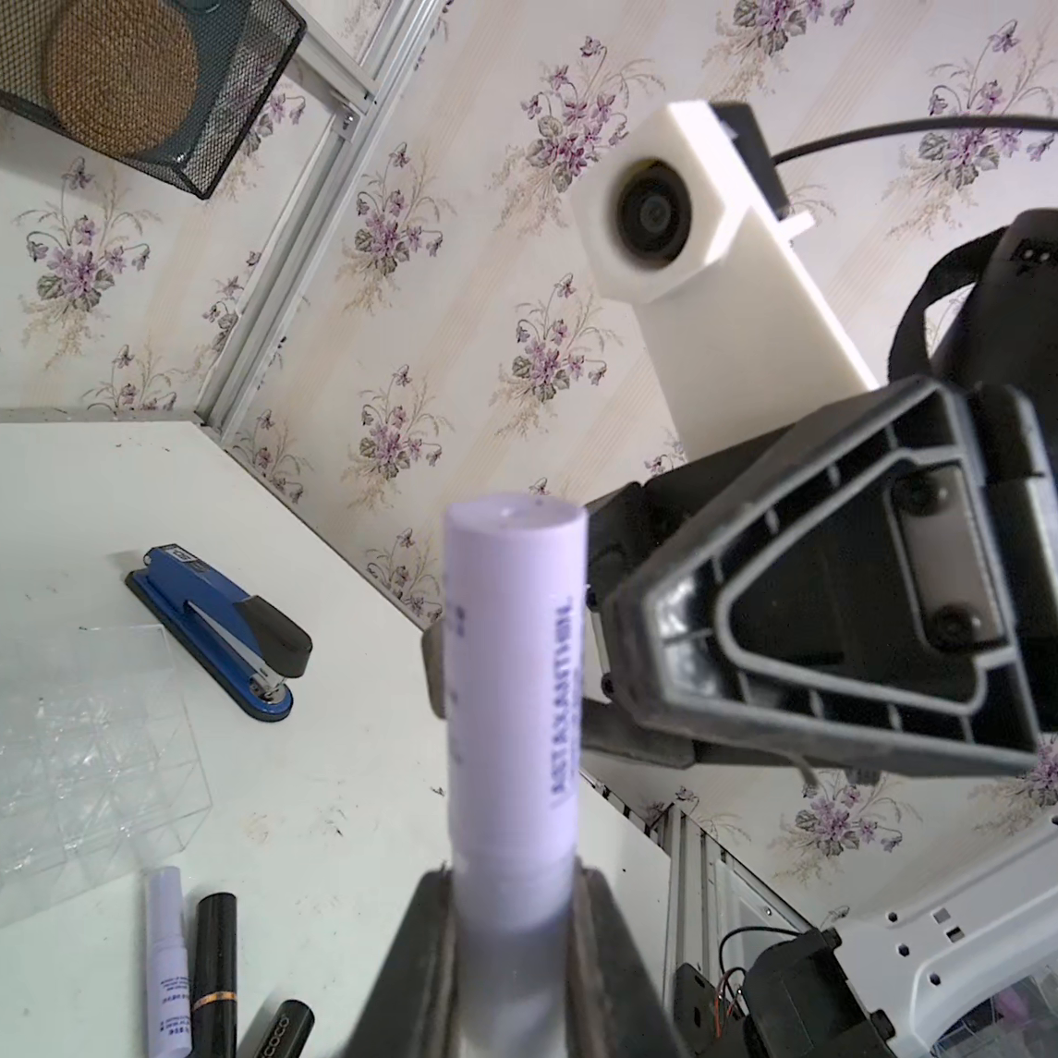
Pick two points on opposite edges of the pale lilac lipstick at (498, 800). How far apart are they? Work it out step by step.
True size ≈ 1.6 cm
Edges: (448, 799), (577, 803)
Apparent size = sqrt((577 - 448)^2 + (803 - 799)^2) = 129 px
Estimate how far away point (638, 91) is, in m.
0.65
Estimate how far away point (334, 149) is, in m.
0.70
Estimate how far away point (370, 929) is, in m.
0.39
